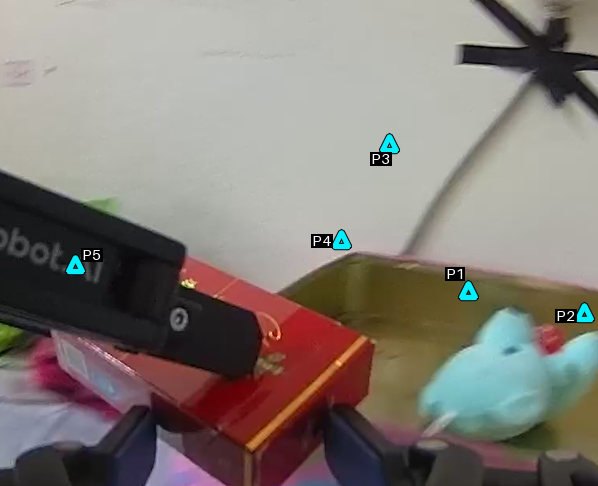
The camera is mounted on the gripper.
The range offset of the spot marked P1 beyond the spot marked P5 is 38.5 cm.
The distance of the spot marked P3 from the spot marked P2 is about 21.8 cm.
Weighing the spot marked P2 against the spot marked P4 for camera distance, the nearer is the spot marked P2.
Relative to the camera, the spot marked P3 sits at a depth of 50.0 cm.
